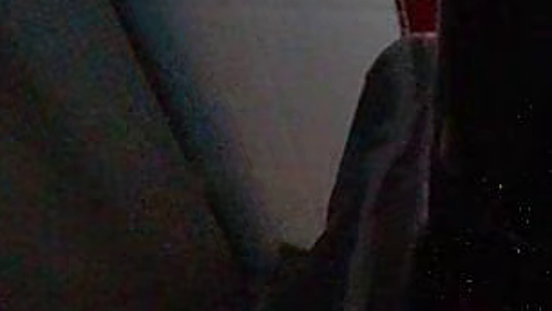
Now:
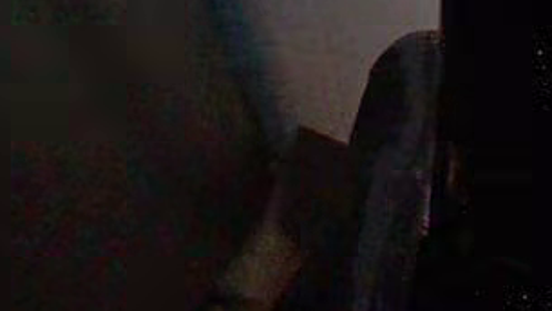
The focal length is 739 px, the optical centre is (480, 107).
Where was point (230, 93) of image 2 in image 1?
[204, 215]
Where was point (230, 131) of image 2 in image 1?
[206, 253]
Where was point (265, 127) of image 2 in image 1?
[246, 245]
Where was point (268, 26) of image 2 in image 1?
[242, 145]
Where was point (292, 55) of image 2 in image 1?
[267, 171]
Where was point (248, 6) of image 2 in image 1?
[221, 127]
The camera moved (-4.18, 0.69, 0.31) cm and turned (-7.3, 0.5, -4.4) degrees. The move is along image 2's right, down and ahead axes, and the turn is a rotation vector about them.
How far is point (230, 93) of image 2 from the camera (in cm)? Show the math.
Same point in image 1: (204, 215)
Lens distortion: small
Without the rotation = (204, 215) rotated by (7.3, -0.5, 4.4) degrees = (195, 99)
Parallax in x = 195 - 230 = -35 px
Pixels from centre = 195 - 480 = -285 px
Depth = (focal length * move right - pixels from centre * move ahead) / parallax = (739 * (-4.18) - (-285) * 0.31) / (-35) = (-3089.02 - (-88.35)) / (-35) = -3000.67 / (-35) = 85.7 cm
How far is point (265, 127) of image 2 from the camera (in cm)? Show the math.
Same point in image 1: (246, 245)
Lens distortion: small
Without the rotation = (246, 245) rotated by (7.3, -0.5, 4.4) degrees = (236, 131)
Parallax in x = 236 - 265 = -29 px
Pixels from centre = 236 - 480 = -244 px
Depth = (focal length * move right - pixels from centre * move ahead) / parallax = (739 * (-4.18) - (-244) * 0.31) / (-29) = (-3089.02 - (-75.64)) / (-29) = -3013.38 / (-29) = 103.9 cm
